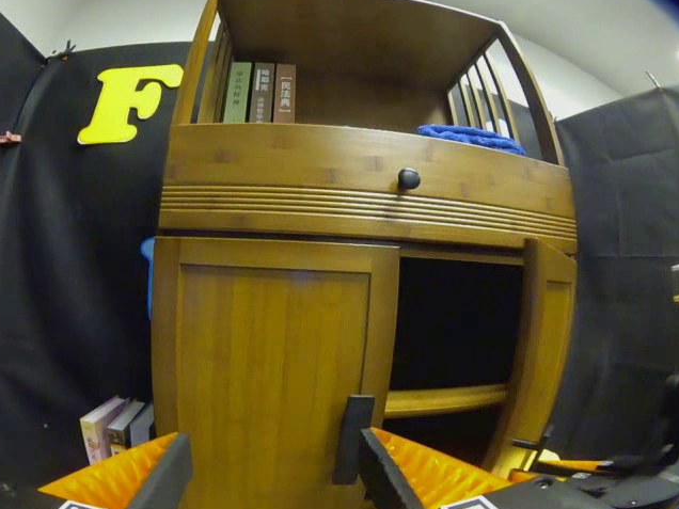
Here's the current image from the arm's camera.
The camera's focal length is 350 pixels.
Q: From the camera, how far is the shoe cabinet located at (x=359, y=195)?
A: The shoe cabinet located at (x=359, y=195) appears at a camera distance of 379 mm.
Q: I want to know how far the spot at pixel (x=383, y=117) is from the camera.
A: By my estimate, the spot at pixel (x=383, y=117) is 788 mm from the camera.
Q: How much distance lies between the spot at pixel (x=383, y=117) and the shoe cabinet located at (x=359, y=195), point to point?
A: As the crow flies, the spot at pixel (x=383, y=117) to the shoe cabinet located at (x=359, y=195) is 523 mm.
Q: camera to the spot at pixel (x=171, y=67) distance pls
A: The spot at pixel (x=171, y=67) is at a depth of 768 mm.
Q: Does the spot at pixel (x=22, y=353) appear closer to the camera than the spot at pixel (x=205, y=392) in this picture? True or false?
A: False
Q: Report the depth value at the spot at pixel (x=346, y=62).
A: The estimated depth of the spot at pixel (x=346, y=62) from the camera is 714 mm.
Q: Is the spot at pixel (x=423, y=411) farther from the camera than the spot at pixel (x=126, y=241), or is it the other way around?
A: Measured from the camera, the farther of the spot at pixel (x=423, y=411) and the spot at pixel (x=126, y=241) is the spot at pixel (x=126, y=241).
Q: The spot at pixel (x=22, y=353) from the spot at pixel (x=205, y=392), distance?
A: The estimated distance from the spot at pixel (x=205, y=392) to the spot at pixel (x=22, y=353) is 734 mm.
